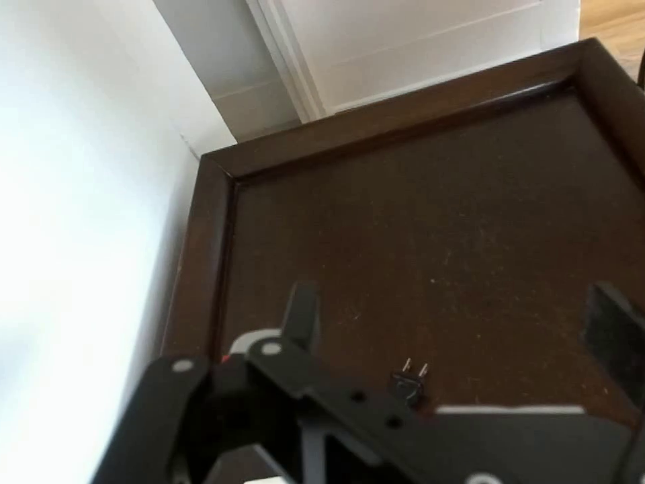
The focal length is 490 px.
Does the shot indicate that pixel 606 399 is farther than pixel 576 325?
No

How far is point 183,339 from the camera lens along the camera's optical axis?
0.411 metres

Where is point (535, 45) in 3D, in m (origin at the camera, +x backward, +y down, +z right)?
(-1.418, -0.579, 0.629)

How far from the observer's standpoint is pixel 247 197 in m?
0.533

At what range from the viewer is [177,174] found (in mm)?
568

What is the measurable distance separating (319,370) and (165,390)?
0.102ft

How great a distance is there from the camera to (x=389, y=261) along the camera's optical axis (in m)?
0.416

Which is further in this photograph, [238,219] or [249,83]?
[249,83]

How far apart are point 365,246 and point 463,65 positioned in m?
1.228

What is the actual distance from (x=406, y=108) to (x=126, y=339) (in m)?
0.342

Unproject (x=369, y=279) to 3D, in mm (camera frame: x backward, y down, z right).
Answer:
(-410, 31, 39)

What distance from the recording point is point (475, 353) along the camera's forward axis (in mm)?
339

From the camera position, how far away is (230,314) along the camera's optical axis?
43.6 cm

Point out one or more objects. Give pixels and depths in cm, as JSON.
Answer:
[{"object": "black plug", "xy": [406, 386], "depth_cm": 33.0}]

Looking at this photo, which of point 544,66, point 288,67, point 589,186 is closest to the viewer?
point 589,186

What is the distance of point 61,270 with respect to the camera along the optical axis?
14.44 inches

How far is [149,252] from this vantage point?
476mm

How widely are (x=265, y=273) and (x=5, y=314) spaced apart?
19.8 cm
